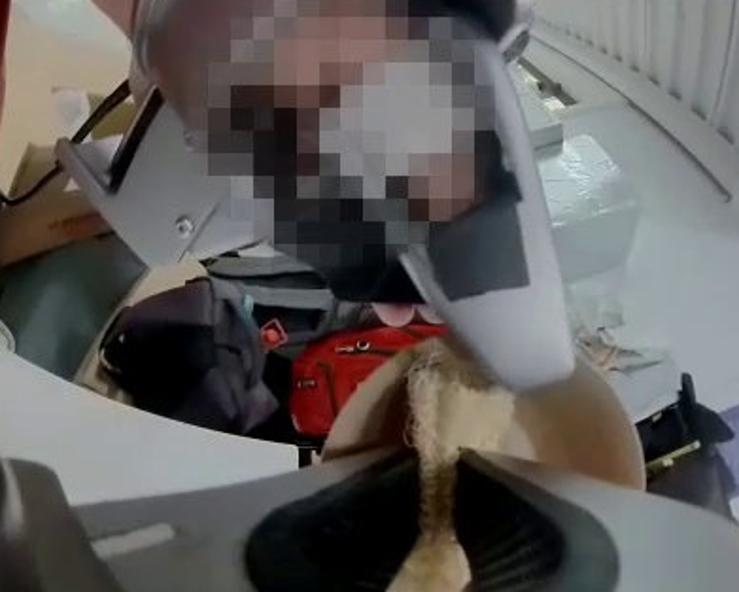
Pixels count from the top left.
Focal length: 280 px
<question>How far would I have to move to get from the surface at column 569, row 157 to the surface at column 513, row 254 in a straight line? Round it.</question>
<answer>118 centimetres.</answer>
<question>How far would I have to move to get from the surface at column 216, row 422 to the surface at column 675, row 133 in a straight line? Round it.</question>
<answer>235 centimetres.</answer>
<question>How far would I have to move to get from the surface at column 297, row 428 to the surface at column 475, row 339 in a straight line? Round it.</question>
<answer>83 centimetres.</answer>
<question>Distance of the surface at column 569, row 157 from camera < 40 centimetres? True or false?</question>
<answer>False.</answer>
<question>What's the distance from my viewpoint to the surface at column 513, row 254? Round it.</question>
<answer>7 centimetres.</answer>
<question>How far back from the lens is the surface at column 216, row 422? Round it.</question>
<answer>43 centimetres.</answer>
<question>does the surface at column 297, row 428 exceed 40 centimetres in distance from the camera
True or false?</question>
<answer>True.</answer>
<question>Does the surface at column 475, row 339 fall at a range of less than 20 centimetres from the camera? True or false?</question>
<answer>True.</answer>
